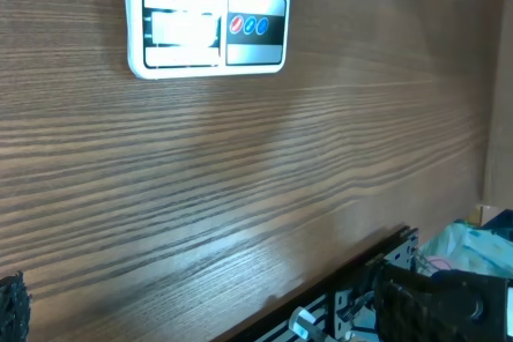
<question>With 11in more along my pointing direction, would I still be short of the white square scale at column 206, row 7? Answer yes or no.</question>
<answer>no</answer>
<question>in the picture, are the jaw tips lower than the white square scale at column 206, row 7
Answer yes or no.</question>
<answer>yes</answer>
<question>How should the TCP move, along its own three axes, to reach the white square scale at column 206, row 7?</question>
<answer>left: 0.1in; up: 2.2in; forward: 8.6in</answer>
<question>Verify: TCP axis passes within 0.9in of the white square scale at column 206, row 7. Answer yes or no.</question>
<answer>no</answer>
